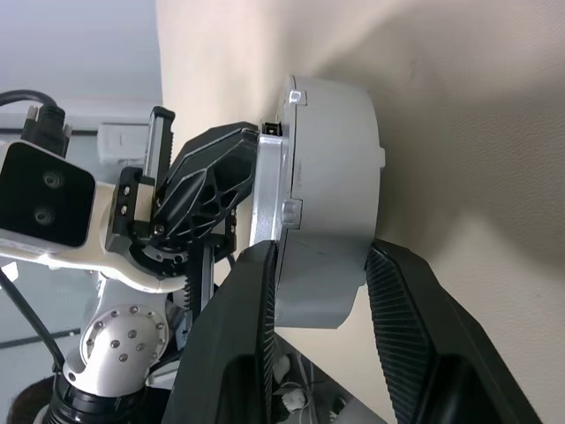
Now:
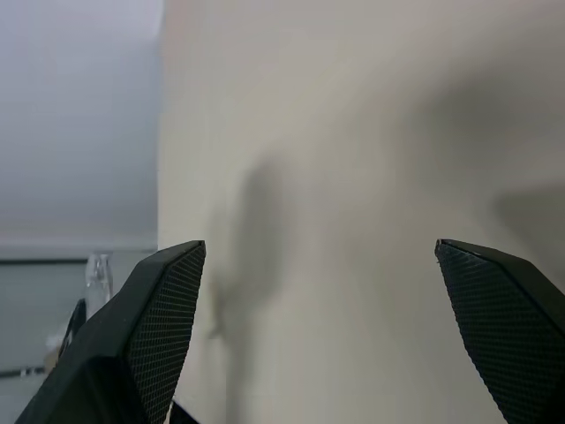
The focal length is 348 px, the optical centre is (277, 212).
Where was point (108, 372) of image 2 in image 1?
on the gripper
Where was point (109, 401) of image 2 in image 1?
on the gripper
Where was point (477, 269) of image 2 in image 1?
on the gripper
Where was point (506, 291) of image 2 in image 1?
on the gripper
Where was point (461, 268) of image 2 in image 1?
on the gripper
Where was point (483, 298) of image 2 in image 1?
on the gripper
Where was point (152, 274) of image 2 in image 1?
on the gripper
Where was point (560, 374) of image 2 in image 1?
on the gripper
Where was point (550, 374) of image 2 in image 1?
on the gripper
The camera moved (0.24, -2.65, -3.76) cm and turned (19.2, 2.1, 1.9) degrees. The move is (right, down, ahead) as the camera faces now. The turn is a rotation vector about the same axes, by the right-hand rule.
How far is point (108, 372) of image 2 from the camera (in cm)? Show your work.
Same point in image 1: it moves with the camera, so can't triangulate
Depth by eye ≈ 5.5 cm
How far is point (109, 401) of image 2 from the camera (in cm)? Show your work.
Same point in image 1: it moves with the camera, so can't triangulate
Depth by eye ≈ 5.7 cm
